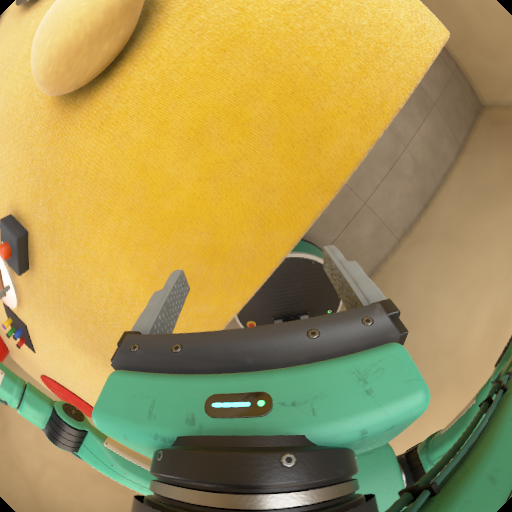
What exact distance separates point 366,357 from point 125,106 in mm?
381

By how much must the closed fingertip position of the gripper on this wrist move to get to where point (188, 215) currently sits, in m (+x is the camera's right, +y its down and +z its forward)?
(-0.098, -0.070, 0.136)

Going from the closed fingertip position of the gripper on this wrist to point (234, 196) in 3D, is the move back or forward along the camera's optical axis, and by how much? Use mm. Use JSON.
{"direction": "forward", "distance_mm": 126}

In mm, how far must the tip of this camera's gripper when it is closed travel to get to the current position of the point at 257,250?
164

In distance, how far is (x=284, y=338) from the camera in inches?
2.70

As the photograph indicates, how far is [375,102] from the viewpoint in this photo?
223 millimetres

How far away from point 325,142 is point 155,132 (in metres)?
0.242

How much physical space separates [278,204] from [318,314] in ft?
2.942

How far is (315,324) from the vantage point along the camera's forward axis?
2.82 inches

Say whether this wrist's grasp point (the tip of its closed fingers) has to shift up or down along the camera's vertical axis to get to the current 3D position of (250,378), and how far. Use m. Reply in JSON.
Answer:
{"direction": "down", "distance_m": 0.026}

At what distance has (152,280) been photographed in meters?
0.350

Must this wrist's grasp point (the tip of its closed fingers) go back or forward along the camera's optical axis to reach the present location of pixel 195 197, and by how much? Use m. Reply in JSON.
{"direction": "forward", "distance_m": 0.125}

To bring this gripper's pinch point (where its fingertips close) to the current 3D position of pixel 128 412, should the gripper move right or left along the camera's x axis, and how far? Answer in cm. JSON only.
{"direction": "left", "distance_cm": 3.7}

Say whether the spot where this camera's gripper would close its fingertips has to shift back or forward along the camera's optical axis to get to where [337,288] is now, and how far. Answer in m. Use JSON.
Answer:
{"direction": "back", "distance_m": 0.033}

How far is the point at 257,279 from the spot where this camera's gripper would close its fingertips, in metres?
0.188

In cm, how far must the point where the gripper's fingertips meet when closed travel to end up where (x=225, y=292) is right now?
21.0

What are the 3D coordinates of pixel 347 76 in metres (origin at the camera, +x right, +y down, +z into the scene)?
(0.132, -0.259, 0.208)

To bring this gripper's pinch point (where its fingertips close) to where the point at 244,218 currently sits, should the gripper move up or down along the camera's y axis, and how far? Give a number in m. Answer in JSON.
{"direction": "up", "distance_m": 0.065}

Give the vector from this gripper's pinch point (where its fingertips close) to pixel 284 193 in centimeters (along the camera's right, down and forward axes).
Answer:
(4.3, -9.9, 12.5)

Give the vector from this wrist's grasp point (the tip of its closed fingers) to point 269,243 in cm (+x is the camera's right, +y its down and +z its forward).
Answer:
(2.3, -2.9, 15.8)
